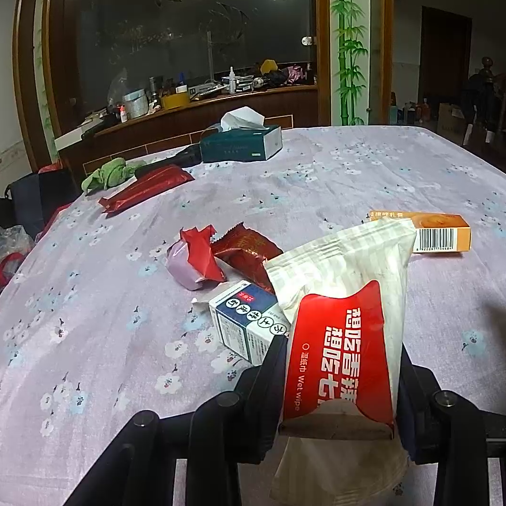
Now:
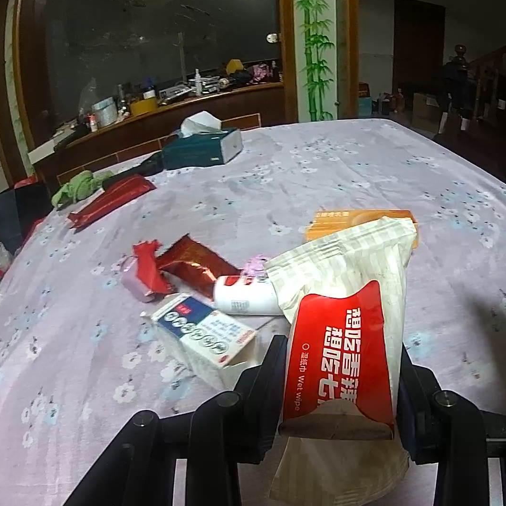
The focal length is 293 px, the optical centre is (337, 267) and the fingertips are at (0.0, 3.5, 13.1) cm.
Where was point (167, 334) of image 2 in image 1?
[227, 322]
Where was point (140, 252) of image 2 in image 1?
[190, 238]
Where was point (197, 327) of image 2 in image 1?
[264, 314]
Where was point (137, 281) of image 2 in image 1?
[188, 266]
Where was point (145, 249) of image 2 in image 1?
[195, 235]
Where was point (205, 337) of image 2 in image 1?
[274, 325]
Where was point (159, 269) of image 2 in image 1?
[214, 255]
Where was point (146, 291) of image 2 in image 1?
[197, 277]
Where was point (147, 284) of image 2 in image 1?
[200, 270]
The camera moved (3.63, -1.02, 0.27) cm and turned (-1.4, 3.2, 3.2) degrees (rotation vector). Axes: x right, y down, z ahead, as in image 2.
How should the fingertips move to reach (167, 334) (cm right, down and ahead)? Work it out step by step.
In image 1: (227, 322)
Lens distortion: too large to triangulate
Depth by eye ~ 16.5 cm
Right of the camera ~ -11.2 cm
Down from the camera ~ 4.4 cm
From the fingertips = (right, down, depth) - fingertips = (-11.2, 4.4, 16.5) - (0.0, 3.5, 13.1) = (-11.2, 0.9, 3.4) cm
Would the fingertips close on that exact spot? no
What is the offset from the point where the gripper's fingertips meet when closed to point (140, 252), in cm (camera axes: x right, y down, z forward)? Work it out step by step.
In image 1: (190, 238)
Lens distortion: too large to triangulate
Depth by eye ~ 21.6 cm
Right of the camera ~ -17.5 cm
Down from the camera ~ -1.3 cm
From the fingertips = (right, down, depth) - fingertips = (-17.5, -1.3, 21.6) - (0.0, 3.5, 13.1) = (-17.5, -4.8, 8.5) cm
Would the fingertips close on that exact spot? no
